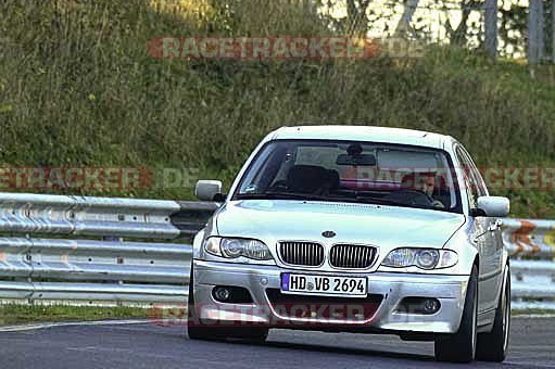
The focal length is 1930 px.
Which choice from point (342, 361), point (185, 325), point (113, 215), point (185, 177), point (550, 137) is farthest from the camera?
point (550, 137)

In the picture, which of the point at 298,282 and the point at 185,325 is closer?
the point at 298,282

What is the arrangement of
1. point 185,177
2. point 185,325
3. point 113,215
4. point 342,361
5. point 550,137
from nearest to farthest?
point 342,361
point 185,325
point 113,215
point 185,177
point 550,137

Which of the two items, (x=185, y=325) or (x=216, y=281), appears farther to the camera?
(x=185, y=325)

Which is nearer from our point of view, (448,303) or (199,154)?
(448,303)

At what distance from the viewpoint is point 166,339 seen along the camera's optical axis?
41.7ft

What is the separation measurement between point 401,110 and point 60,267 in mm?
10134

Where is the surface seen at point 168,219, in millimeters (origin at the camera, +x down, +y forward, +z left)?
(330, 18049, 1015)

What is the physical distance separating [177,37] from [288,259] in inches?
541

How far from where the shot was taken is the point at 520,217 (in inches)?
952

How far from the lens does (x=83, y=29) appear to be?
24770 mm

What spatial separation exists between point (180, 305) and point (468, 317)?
5.61 meters

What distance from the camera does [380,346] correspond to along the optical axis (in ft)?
46.4

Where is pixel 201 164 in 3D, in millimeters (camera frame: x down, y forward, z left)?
(-242, 23258, 915)

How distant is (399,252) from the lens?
40.5 ft

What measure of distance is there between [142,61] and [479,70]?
555 centimetres

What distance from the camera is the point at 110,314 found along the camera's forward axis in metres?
16.1

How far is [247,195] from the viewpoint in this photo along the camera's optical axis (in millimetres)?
13353

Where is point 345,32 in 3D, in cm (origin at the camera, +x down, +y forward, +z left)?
(-214, 2713, -96)

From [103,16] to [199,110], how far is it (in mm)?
1837

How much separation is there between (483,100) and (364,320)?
14.9 metres

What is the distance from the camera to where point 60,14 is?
80.6ft

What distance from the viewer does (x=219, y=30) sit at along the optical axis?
2617cm
